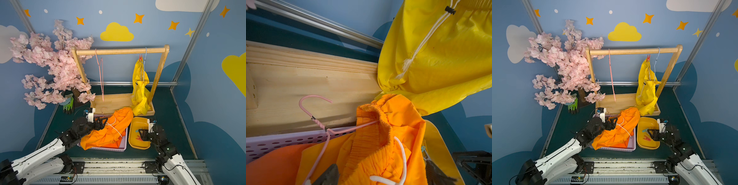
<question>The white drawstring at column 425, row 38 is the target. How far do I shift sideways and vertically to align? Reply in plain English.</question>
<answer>In the plane normal to the approach direction, the tool must move to align with the white drawstring at column 425, row 38 by 119 millimeters to the right and 105 millimeters up.</answer>
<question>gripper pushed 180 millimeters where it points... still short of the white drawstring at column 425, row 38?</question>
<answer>Yep</answer>
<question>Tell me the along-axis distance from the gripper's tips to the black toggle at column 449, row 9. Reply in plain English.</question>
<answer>For the fingertips to be even with the black toggle at column 449, row 9, the arm must advance 242 millimeters.</answer>
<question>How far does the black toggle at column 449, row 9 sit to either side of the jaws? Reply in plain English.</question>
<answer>Laterally, the black toggle at column 449, row 9 lies away from the gripper tips by 154 millimeters to the right.</answer>
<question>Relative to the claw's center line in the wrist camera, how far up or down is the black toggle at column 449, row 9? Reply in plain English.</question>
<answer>To line the gripper up with the black toggle at column 449, row 9 in its own frame, it must move 155 millimeters up.</answer>
